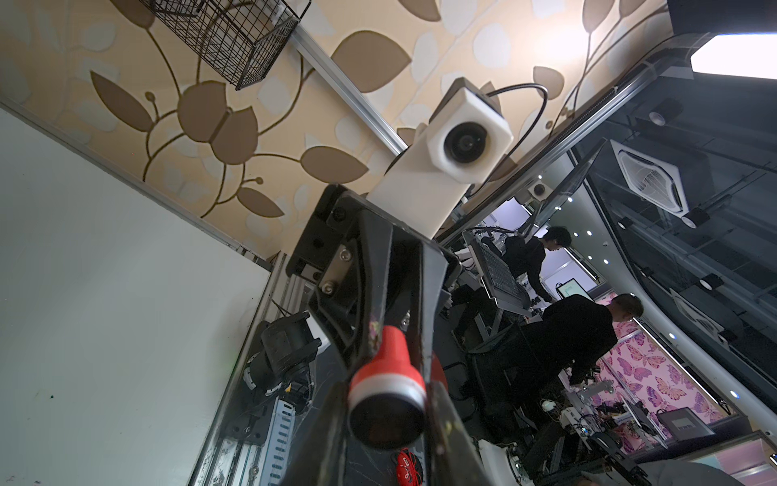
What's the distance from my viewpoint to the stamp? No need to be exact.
Its depth is about 91 mm.
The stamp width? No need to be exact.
The stamp: about 24 mm.
